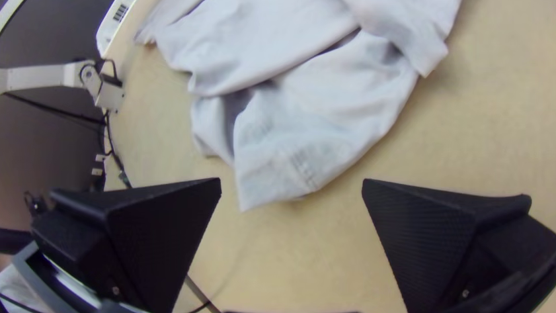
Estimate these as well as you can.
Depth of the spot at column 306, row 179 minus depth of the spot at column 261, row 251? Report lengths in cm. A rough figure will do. -5
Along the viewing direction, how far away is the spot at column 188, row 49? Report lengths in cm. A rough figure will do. 30
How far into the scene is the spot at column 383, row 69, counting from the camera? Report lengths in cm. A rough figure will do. 17
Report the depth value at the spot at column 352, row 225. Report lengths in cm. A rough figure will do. 18
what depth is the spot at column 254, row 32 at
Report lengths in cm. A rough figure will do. 25
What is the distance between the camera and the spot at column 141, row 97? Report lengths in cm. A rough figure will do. 36
